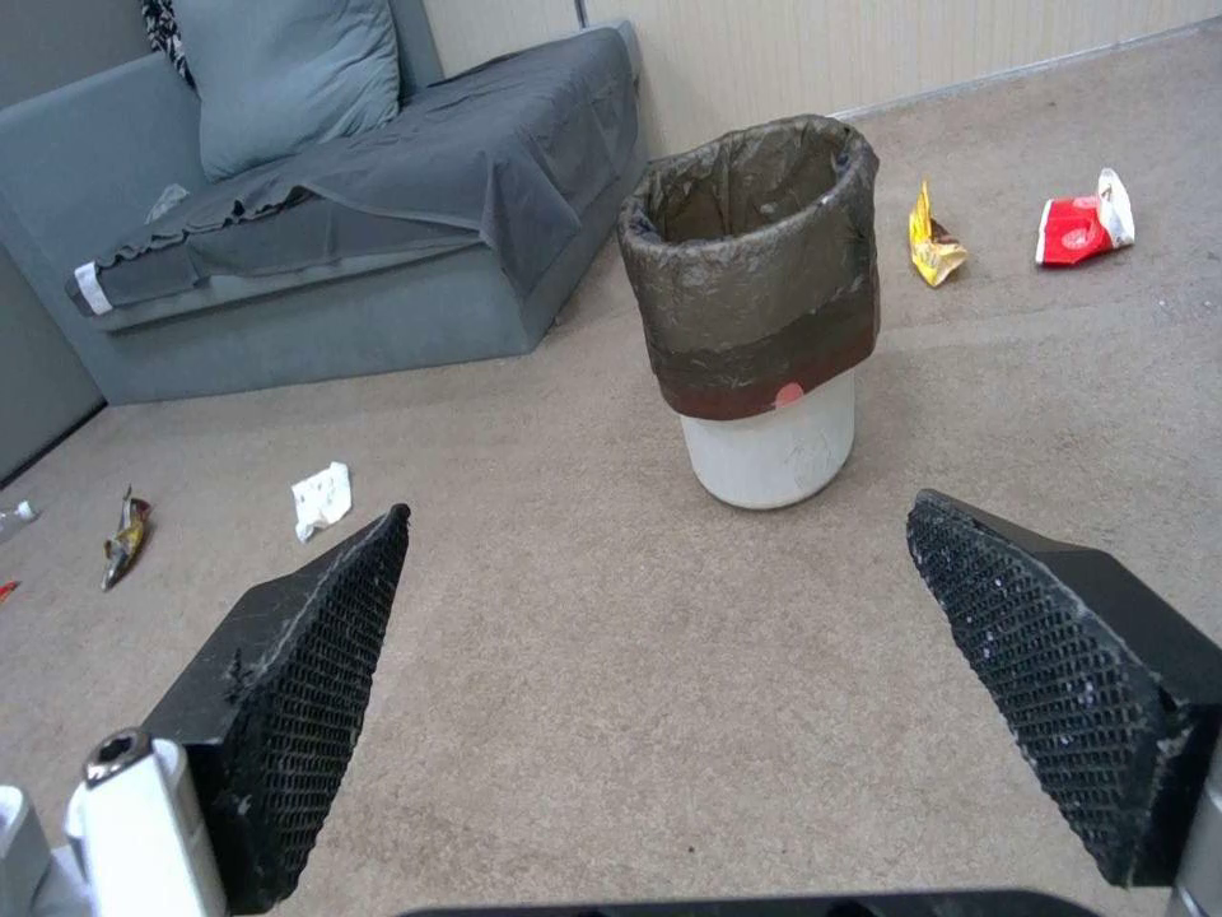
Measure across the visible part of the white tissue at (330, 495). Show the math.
Actual size ≈ 9.4 cm
Opposite edges: (295, 516), (350, 484)
Size in the image = √((350 − 295)² + (516 − 484)²) = 64 px
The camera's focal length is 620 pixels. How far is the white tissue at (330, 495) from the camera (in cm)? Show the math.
Distance = focal length × actual size / size in the image = 620 × 9.4 / 64 = 91.1 cm
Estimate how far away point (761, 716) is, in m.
0.527
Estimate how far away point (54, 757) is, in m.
0.776
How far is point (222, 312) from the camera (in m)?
1.304
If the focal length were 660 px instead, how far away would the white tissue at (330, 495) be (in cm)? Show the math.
Distance = focal length × actual size / size in the image = 660 × 9.4 / 64 = 96.9 cm
